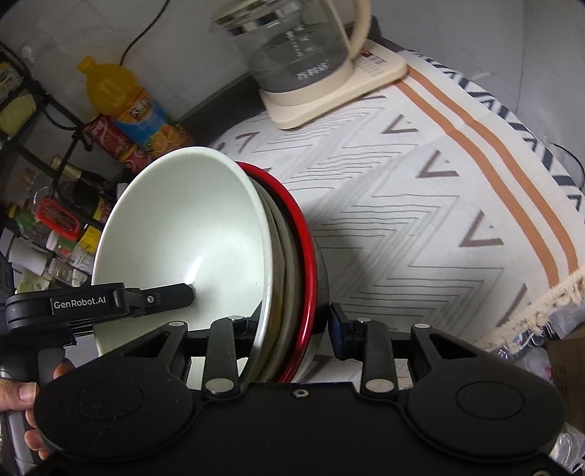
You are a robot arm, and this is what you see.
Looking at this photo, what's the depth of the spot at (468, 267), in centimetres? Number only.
20.6
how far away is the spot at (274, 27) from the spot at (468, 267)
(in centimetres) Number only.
33.0
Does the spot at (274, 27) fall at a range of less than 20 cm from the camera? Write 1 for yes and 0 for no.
0
